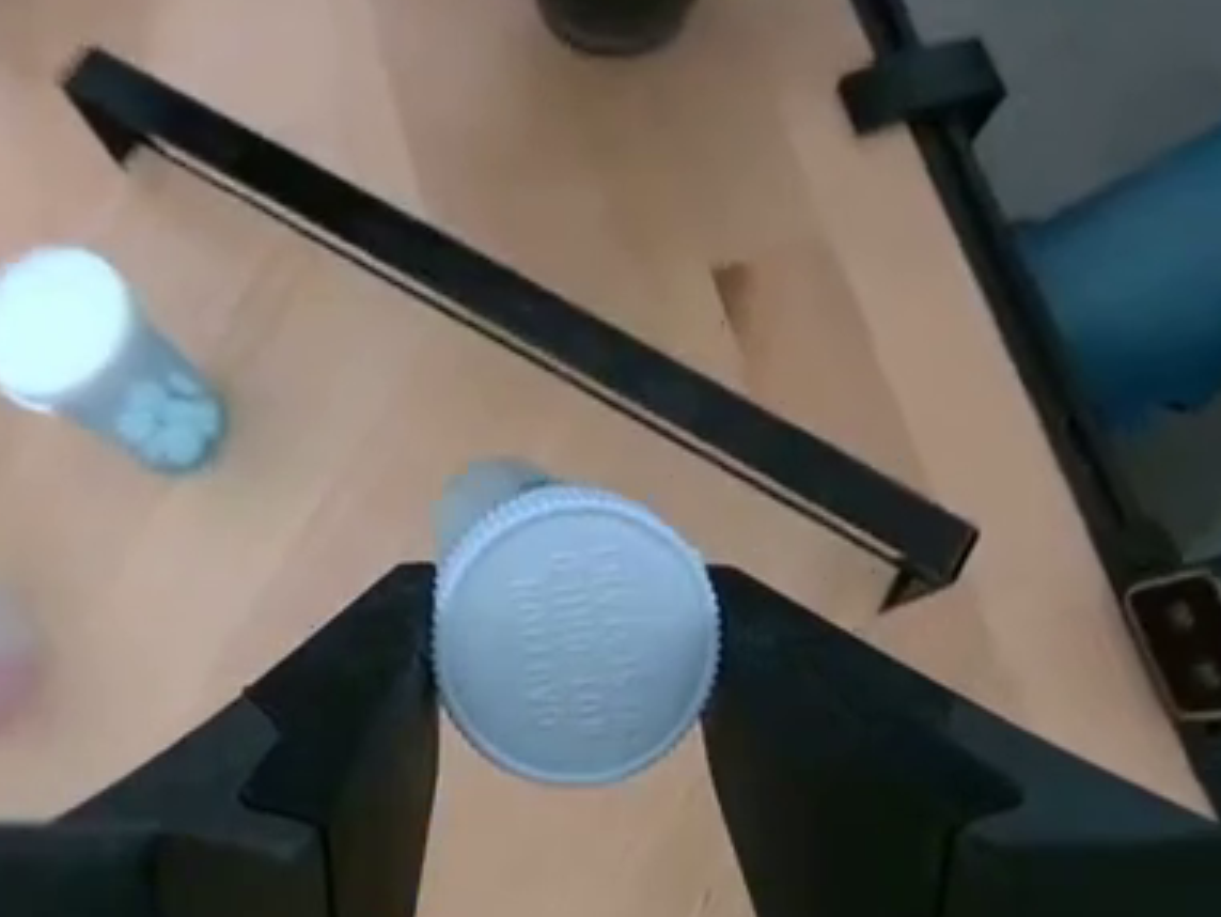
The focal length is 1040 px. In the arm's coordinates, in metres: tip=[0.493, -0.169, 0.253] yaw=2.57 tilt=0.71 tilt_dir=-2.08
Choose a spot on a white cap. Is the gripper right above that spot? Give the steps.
White cap: at (578, 633)
Spot straight below the gripper: (571, 626)
Error right in the image ≈ 0.001 m
Error up in the image ≈ -0.003 m
Image right, in the arm's axes = (cos(yaw), sin(yaw)) = (cos(2.57), sin(2.57)) = (-0.841, 0.541)
Image up, in the arm's axes = (-sin(yaw), cos(yaw)) = (-0.541, -0.841)
Move = error right × image right + error up × image up = 0.001 × (-0.841, 0.541) + (-0.003) × (-0.541, -0.841) = (0.001, 0.003) m
New position = tip + move = (0.493, -0.169) + (0.001, 0.003) = (0.494, -0.166) m
Length of the move = √(0.001² + 0.003²) = 0.003 m
Lined up (within 0.02 m)? 0.003 < 0.02, so yes
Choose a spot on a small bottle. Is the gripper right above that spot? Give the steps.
Small bottle: at (78, 360)
Spot straight below the gripper: (571, 626)
Error right in the image ≈ -0.078 m
Error up in the image ≈ 0.052 m
Image right, in the arm's axes = (cos(yaw), sin(yaw)) = (cos(2.57), sin(2.57)) = (-0.841, 0.541)
Image up, in the arm's axes = (-sin(yaw), cos(yaw)) = (-0.541, -0.841)
Move = error right × image right + error up × image up = -0.078 × (-0.841, 0.541) + 0.052 × (-0.541, -0.841) = (0.037, -0.086) m
New position = tip + move = (0.493, -0.169) + (0.037, -0.086) = (0.530, -0.255) m
Length of the move = √(0.037² + (-0.086)²) = 0.094 m
Lined up (within 0.02 m)? 0.094 ≥ 0.02, so no
